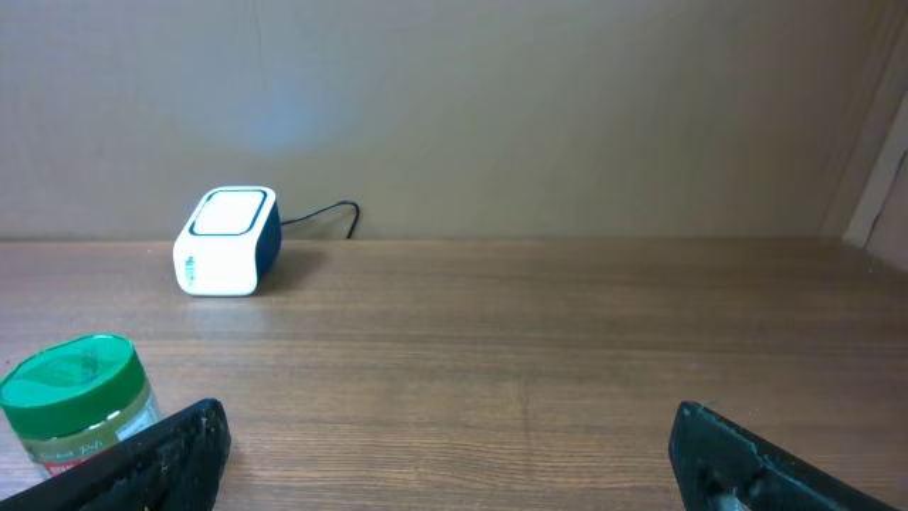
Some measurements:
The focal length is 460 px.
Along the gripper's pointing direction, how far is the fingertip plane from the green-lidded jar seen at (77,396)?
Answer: 12.2 centimeters
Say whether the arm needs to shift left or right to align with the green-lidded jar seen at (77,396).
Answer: Left
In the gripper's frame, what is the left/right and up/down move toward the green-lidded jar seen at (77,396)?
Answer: Left 20.5 centimeters, down 10.4 centimeters
